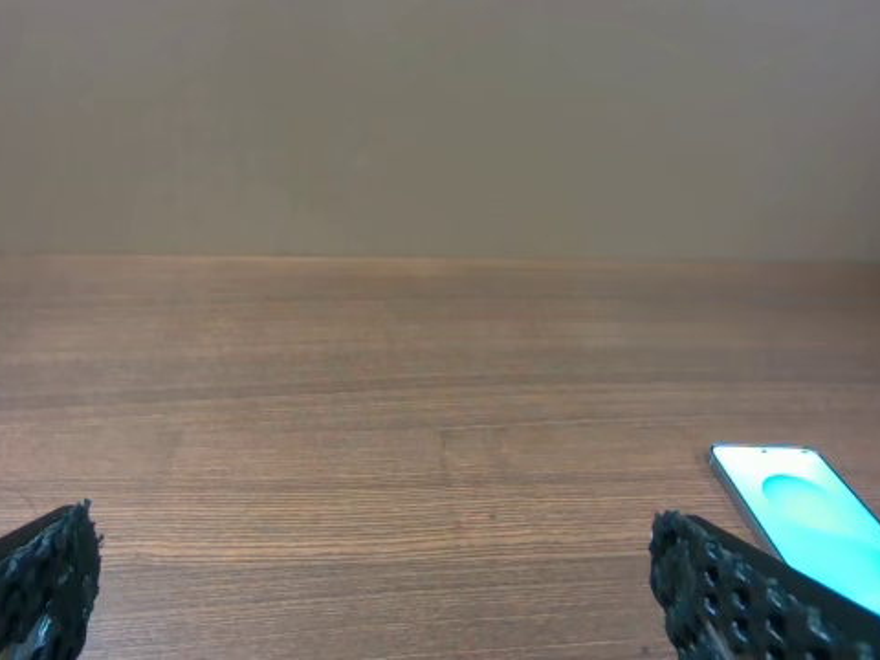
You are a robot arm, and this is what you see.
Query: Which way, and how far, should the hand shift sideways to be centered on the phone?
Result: right 0.234 m
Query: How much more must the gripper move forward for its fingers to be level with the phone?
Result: roughly 0.178 m
